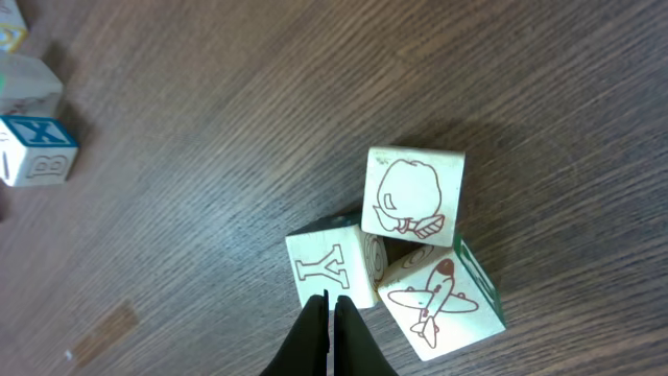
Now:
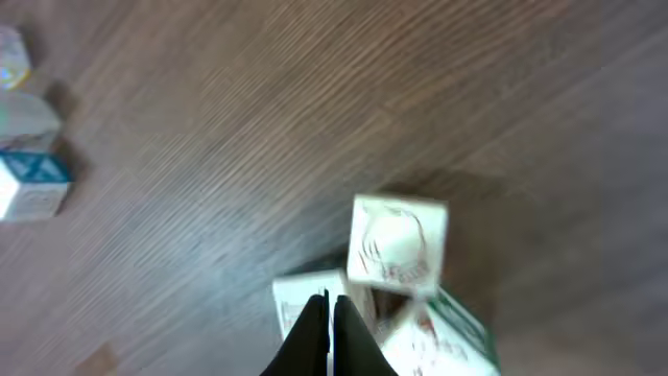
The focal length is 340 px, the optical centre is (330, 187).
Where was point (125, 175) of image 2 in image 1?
[132, 137]
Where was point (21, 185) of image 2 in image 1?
[29, 150]
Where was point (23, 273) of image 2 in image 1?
[42, 236]
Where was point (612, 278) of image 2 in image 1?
[632, 227]
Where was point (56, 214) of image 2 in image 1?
[67, 179]
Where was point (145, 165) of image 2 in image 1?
[152, 126]
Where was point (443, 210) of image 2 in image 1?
[461, 161]
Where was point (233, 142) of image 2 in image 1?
[240, 99]
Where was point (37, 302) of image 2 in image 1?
[58, 264]
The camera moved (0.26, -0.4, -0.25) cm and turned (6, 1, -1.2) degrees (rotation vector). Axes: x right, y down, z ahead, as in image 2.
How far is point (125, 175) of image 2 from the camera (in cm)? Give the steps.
Same point in image 1: (132, 137)
Lens distortion: small
Without the rotation = (132, 137) rotated by (-6, -1, 1.2) degrees = (127, 168)
Shift in y = 168 − 175 = -7 px, too small to triangulate
Estimated depth ≈ 19.6 cm
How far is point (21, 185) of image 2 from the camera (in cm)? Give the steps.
Same point in image 1: (29, 150)
Lens distortion: small
Without the rotation = (29, 150) rotated by (-6, -1, 1.2) degrees = (21, 179)
Shift in y = 179 − 185 = -6 px, too small to triangulate
Estimated depth ≈ 18.9 cm
